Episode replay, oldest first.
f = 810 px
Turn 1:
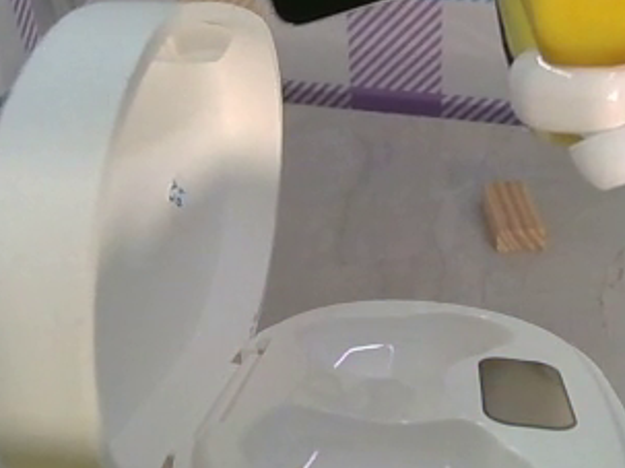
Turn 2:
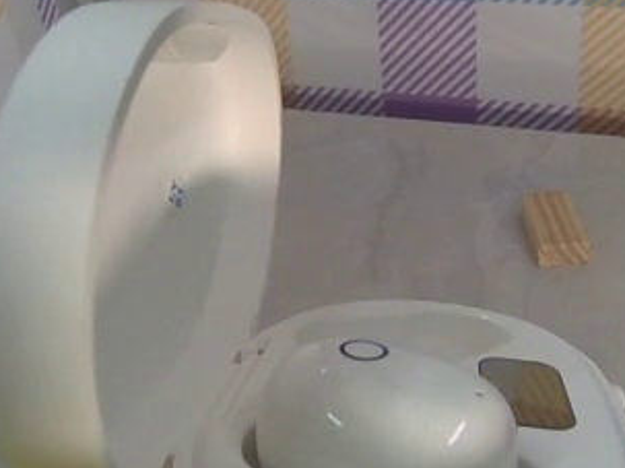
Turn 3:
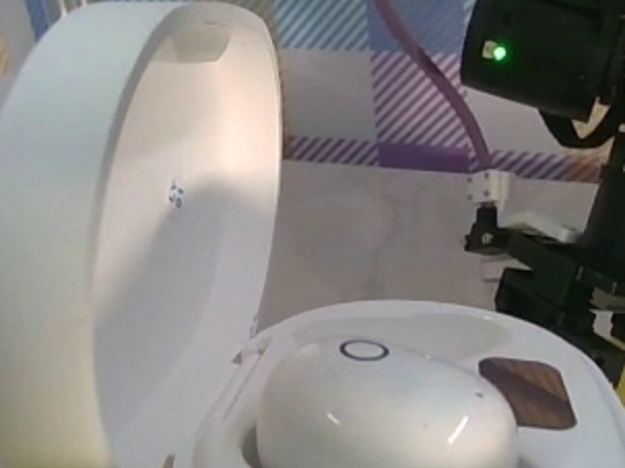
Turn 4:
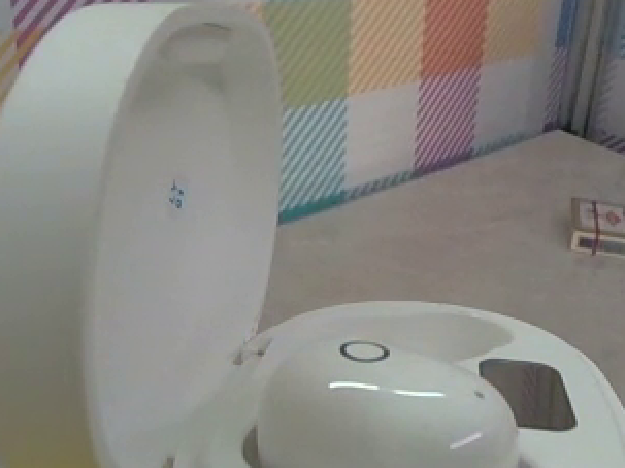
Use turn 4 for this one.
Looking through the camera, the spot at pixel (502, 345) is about 3.5 inches away.
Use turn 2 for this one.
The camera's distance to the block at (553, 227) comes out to 18.5 inches.
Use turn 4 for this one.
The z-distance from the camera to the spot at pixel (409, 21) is 27.2 inches.
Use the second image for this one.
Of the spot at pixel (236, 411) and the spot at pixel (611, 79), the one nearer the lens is the spot at pixel (236, 411).
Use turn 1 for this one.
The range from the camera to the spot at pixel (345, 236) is 20.5 inches.
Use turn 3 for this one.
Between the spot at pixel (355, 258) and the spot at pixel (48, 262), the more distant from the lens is the spot at pixel (355, 258).
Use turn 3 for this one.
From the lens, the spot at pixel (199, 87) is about 3.2 inches away.
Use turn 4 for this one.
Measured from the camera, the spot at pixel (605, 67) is 34.1 inches away.
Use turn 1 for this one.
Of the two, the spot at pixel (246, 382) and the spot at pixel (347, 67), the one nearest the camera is the spot at pixel (246, 382).
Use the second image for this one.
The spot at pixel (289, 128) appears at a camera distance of 25.8 inches.
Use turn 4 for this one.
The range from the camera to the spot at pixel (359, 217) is 25.8 inches.
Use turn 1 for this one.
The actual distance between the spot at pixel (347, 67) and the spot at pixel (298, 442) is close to 27.8 inches.
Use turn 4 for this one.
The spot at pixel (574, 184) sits 28.6 inches from the camera.
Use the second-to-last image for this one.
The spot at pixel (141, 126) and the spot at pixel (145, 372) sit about 0.9 inches from each other.
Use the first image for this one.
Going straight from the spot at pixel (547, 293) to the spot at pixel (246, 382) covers 15.8 inches.
